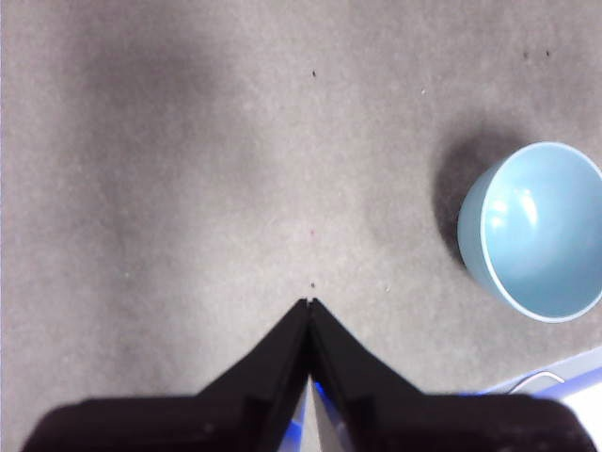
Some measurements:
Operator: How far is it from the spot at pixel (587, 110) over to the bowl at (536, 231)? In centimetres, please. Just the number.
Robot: 13.0
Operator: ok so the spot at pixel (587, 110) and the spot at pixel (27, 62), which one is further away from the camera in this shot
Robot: spot at pixel (587, 110)
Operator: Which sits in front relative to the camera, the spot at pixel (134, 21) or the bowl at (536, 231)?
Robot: spot at pixel (134, 21)
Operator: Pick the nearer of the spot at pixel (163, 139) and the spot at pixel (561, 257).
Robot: spot at pixel (163, 139)
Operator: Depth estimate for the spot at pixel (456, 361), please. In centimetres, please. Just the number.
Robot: 32.8
